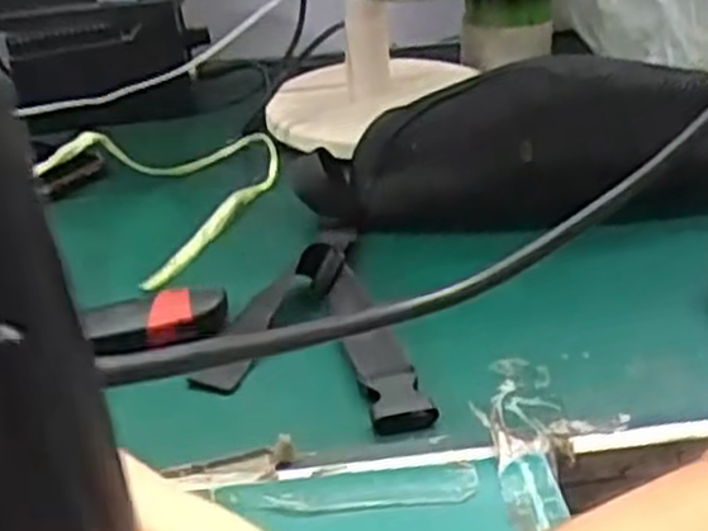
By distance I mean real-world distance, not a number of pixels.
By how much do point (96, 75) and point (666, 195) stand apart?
0.458 m

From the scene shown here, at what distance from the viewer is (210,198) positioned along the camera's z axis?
0.682 m

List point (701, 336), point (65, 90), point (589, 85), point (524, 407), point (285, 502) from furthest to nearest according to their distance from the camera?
point (65, 90)
point (589, 85)
point (701, 336)
point (524, 407)
point (285, 502)

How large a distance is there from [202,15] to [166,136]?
0.134 metres

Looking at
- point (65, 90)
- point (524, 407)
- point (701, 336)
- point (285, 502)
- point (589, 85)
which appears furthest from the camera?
point (65, 90)

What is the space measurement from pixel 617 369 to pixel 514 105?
0.192 m

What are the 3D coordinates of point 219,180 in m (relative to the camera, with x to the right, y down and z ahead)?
(-0.099, -0.062, 0.706)

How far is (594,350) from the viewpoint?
19.32 inches

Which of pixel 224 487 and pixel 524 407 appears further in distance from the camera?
pixel 524 407

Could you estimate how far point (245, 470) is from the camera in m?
0.415

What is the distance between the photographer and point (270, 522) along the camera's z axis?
0.390 metres

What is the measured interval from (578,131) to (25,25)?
473mm

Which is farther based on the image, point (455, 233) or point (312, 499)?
point (455, 233)

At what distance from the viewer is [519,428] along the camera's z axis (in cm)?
43.3

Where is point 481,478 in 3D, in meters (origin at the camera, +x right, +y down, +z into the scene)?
(0.054, 0.090, 0.407)

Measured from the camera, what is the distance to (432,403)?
1.464 ft

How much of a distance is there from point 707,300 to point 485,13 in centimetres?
39.5

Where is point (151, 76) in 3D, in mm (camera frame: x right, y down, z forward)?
(-166, -154, 783)

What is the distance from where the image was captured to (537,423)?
17.30 inches

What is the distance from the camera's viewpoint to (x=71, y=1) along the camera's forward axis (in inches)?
31.08

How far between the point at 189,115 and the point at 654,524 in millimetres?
616

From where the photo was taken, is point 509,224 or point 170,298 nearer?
point 170,298

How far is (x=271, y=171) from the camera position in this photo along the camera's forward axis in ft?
2.265
